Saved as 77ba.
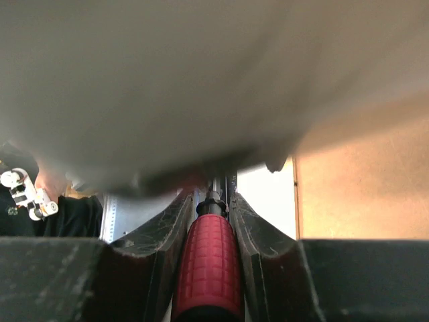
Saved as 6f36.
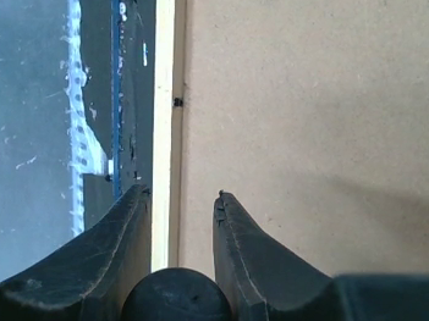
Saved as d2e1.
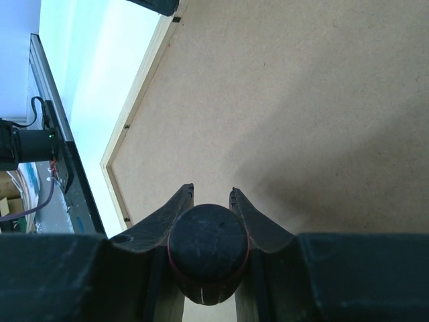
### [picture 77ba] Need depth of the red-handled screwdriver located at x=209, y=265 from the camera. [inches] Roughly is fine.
Roughly 3 inches.

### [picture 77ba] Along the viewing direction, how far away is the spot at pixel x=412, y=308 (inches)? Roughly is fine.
Its depth is about 1 inch.

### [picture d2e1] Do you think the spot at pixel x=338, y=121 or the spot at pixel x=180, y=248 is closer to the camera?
It looks like the spot at pixel x=180, y=248 is nearer.

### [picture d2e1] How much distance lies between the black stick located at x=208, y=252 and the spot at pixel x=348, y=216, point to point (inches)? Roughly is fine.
About 3 inches, straight-line.

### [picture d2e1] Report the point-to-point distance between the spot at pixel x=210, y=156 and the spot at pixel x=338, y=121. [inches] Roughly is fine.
Roughly 3 inches in a straight line.

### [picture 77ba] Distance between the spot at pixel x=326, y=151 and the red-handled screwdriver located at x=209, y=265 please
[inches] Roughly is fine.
Looks like 9 inches.

